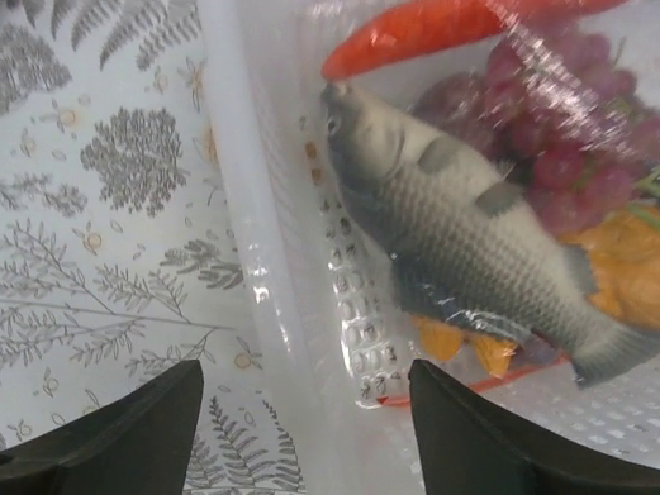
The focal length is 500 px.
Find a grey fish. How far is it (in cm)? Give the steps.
Pixel: (427, 196)
Edge pixels: (327, 128), (650, 358)
Size in the image = sqrt((650 - 327)^2 + (358 - 128)^2) = 397 px
Physical size ≈ 18.8 cm
Distance = focal length * physical size / size in the image = 500 * 18.8 / 397 = 23.7 cm
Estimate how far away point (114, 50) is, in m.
0.284
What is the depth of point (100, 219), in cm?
27.9
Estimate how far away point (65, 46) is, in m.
0.280
